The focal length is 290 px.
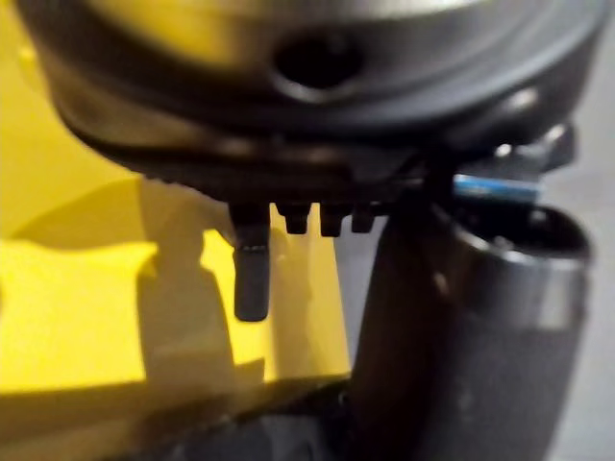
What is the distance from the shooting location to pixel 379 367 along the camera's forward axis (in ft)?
0.219

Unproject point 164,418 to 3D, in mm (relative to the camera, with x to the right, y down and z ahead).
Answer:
(-59, 65, 109)

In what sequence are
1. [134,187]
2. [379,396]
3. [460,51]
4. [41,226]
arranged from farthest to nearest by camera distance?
[134,187], [41,226], [379,396], [460,51]

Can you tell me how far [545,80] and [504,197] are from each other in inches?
0.79

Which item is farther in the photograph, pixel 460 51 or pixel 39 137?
pixel 39 137

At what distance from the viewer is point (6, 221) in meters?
0.084

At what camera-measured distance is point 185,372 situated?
0.124 metres

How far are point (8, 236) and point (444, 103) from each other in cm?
12.1

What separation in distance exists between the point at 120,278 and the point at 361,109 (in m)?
0.108

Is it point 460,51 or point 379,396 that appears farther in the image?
point 379,396

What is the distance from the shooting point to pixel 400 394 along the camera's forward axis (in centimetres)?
6.2

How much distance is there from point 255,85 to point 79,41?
26 mm

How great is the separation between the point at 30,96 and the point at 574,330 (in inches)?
6.25

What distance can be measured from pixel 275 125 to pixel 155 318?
103 mm

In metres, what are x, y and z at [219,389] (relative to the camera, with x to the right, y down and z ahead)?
(-0.048, 0.068, 0.137)

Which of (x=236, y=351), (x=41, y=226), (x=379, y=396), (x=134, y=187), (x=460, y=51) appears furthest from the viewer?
(x=236, y=351)

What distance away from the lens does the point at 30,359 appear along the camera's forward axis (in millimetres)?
85

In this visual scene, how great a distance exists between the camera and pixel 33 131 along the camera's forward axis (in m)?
0.091

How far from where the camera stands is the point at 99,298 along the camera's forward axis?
0.334 feet

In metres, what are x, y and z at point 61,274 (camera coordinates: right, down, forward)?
(-0.085, 0.009, 0.094)

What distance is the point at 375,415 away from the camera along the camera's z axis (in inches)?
2.75

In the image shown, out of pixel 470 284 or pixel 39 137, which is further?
pixel 39 137

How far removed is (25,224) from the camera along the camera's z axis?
88 mm
